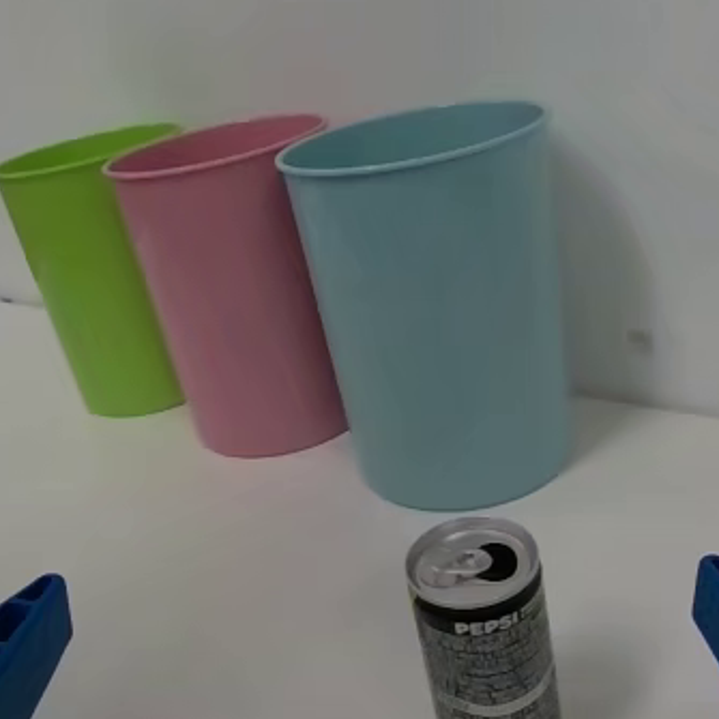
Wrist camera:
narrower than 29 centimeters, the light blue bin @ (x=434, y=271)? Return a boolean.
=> True
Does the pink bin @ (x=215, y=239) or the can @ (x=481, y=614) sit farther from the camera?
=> The pink bin.
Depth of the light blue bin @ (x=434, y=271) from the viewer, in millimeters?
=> ~464 millimeters.
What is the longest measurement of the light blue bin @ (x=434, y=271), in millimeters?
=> ~269 millimeters.
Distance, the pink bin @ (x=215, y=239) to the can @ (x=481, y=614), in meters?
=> ~0.345 meters.
